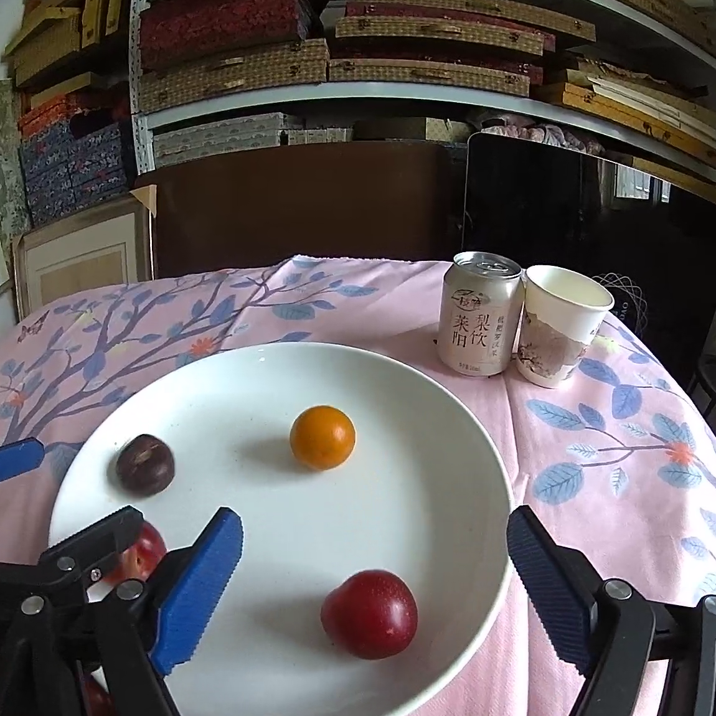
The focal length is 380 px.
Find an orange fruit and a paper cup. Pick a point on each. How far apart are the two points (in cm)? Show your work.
Orange fruit: at (323, 435), depth ≈ 21.0 cm
Paper cup: at (565, 309), depth ≈ 24.3 cm
Difference in the image plane ≈ 18.5 cm
Depth difference = 24.3 − 21.0 = 3.3 cm
Distance = √(difference in the image plane² + depth difference²) = √(18.5² + 3.3²) = 18.8 cm
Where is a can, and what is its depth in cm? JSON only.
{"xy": [482, 286], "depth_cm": 25.9}
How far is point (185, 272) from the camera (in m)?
0.988
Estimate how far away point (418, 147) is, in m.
0.822
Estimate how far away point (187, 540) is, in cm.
18.8
